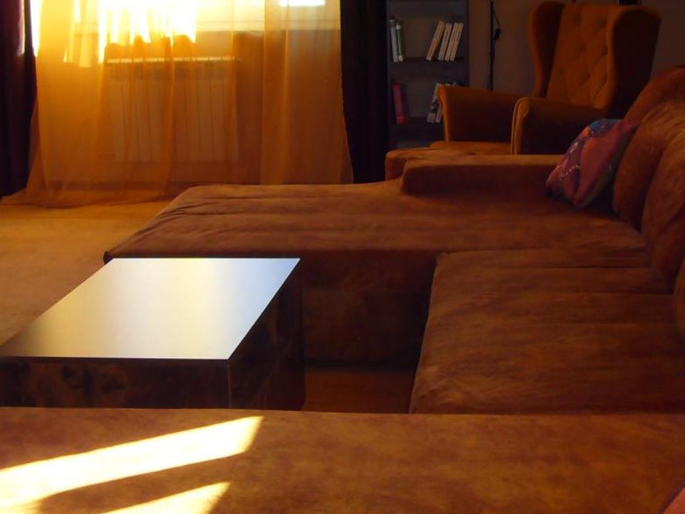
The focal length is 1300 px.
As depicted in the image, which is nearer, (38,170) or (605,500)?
(605,500)

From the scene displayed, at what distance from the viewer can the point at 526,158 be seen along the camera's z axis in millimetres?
4306

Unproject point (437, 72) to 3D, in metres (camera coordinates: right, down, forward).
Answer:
(0.46, -0.90, 6.33)

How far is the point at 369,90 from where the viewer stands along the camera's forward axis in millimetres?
6426

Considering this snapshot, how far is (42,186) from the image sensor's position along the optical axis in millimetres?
6662

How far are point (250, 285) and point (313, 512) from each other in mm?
1419

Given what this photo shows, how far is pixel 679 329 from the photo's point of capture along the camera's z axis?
2710 mm

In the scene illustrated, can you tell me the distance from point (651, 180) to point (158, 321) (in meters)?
1.48

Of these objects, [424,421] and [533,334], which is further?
[533,334]

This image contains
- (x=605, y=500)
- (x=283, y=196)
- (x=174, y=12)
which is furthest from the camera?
(x=174, y=12)

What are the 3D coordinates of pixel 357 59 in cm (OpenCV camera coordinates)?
(8, -97, 640)

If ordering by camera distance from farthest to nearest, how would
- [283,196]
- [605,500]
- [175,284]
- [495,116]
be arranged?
[495,116] > [283,196] > [175,284] > [605,500]

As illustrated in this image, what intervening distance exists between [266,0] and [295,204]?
2507mm

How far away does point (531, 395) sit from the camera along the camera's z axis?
2394mm

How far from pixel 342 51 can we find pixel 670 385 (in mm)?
4223

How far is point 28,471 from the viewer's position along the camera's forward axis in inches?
79.9

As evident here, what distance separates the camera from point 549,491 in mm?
1899

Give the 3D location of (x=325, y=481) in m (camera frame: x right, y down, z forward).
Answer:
(-0.03, 0.33, 1.94)

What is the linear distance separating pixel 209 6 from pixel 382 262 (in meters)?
3.30

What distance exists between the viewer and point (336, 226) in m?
3.82

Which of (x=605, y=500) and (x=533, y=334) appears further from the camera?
(x=533, y=334)

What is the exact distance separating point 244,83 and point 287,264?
329 centimetres

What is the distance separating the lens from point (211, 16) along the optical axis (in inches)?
257
